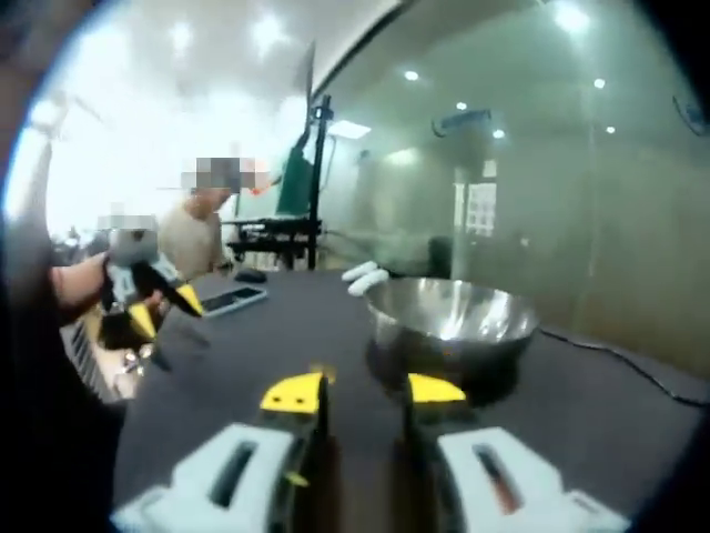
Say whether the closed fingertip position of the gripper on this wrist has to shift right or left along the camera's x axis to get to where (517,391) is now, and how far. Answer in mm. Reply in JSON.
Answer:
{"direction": "right", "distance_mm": 164}

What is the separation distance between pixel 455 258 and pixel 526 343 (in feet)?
1.743

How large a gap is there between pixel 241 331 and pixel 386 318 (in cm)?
24.2

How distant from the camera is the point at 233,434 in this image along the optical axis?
0.155ft

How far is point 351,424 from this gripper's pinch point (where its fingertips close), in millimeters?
93

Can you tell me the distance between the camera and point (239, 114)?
91.79 inches

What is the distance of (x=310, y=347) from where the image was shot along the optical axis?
0.972ft

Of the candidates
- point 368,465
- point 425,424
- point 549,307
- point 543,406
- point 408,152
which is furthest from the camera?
point 408,152

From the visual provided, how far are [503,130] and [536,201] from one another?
213mm

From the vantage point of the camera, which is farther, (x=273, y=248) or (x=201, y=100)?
(x=201, y=100)

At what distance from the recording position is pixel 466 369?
0.163 meters

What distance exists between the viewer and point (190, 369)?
0.194m

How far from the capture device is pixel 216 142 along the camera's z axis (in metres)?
2.372

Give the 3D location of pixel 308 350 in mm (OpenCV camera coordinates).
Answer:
(-74, 107, 288)

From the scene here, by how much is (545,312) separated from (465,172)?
17.27 inches

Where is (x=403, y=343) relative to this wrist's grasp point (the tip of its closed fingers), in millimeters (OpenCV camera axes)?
(20, 8, 60)

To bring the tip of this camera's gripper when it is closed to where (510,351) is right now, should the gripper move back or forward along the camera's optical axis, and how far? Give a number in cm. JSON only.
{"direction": "forward", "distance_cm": 2.9}

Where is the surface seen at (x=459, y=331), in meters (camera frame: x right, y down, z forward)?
(0.125, 0.083, 0.283)

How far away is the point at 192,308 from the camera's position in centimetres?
22.6

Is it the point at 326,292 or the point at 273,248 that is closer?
the point at 326,292

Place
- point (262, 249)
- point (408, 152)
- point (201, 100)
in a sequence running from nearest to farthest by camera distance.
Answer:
point (408, 152) < point (262, 249) < point (201, 100)

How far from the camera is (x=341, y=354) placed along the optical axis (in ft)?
0.934

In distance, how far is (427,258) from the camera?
0.777m

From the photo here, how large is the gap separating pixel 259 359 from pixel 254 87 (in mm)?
3549

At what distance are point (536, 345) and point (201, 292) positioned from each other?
2.224 ft

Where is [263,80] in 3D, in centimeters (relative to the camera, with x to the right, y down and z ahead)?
(-140.8, -259.8, 219.6)
